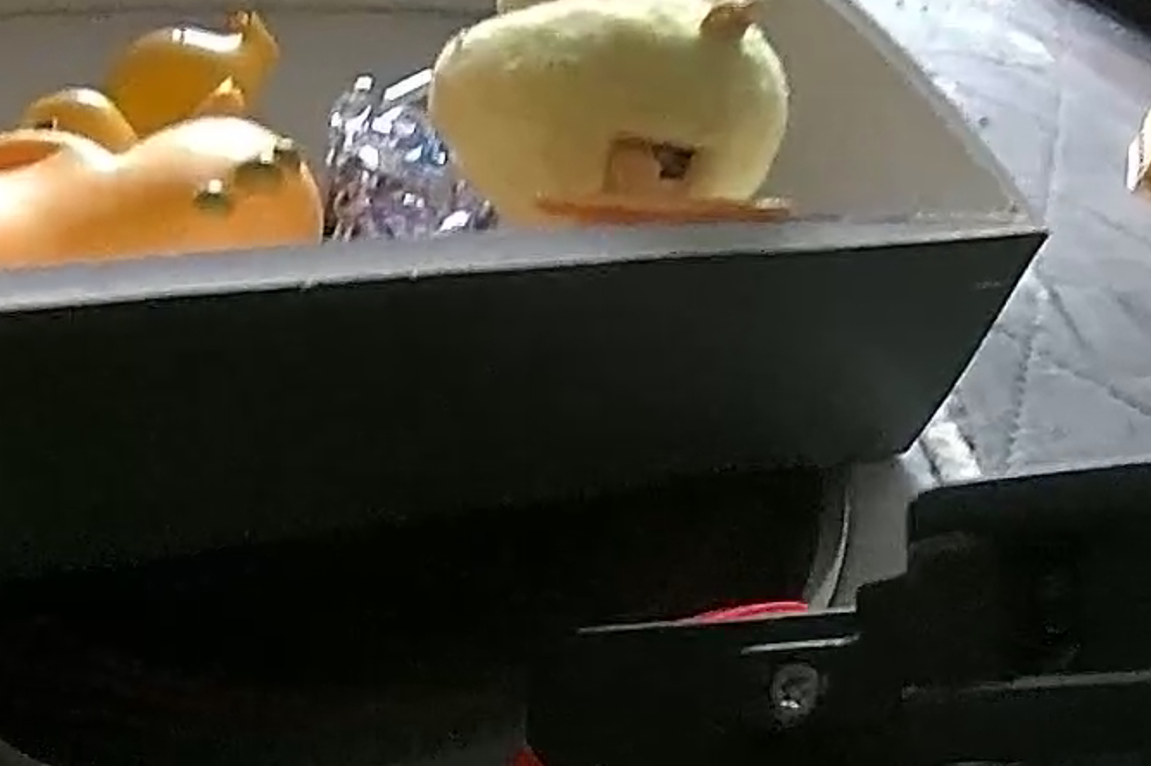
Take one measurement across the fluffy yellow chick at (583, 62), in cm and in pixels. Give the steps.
True size: about 6.2 cm
Edges: (434, 68), (777, 55)
Size in pixels = sqrt((777 - 434)^2 + (68 - 55)^2) = 343 px
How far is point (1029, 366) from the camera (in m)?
0.333
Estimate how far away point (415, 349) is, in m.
0.187
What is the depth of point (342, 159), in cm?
24.2
